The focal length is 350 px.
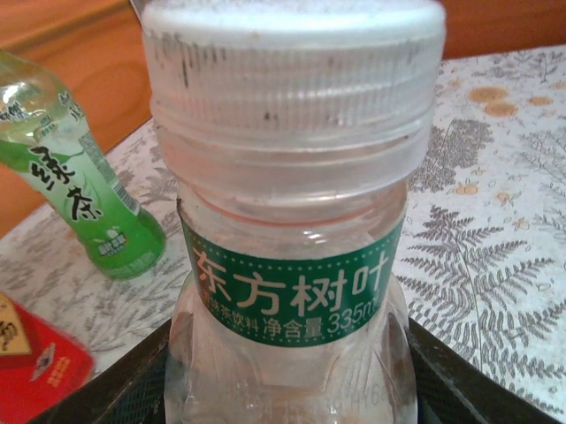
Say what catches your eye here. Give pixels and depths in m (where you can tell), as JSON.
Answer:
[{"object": "white cap", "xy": [296, 79], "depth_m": 0.050}, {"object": "clear bottle", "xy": [292, 362]}]

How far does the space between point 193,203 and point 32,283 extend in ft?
1.259

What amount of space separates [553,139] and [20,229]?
61.7 cm

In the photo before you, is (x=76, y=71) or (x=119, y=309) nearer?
(x=119, y=309)

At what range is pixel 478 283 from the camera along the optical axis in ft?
0.722

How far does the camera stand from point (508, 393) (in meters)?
0.055

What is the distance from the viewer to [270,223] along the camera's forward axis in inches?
2.36

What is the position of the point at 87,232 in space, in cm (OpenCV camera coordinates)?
(-16.0, 1.8, 28.0)

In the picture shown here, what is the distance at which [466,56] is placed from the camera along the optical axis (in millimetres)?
526

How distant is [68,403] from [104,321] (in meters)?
0.264

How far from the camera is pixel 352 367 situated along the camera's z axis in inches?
2.90

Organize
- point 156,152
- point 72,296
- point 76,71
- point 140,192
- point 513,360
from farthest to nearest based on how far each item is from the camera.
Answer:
point 76,71, point 156,152, point 140,192, point 72,296, point 513,360

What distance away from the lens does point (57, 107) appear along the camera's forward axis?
9.30 inches

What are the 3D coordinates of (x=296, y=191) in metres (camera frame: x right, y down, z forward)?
(0.002, -0.003, 0.058)

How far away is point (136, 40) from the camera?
26.47 inches

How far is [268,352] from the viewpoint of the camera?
0.070 meters

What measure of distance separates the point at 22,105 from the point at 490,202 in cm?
34.0

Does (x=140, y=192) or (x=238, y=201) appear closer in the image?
(x=238, y=201)
